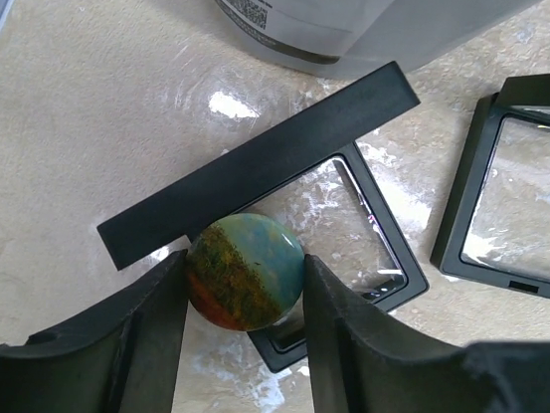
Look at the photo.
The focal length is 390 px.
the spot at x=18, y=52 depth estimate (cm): 14
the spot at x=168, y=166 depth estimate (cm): 15
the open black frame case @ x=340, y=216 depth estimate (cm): 15
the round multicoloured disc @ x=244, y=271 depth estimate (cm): 13
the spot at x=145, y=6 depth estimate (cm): 14
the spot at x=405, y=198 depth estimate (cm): 15
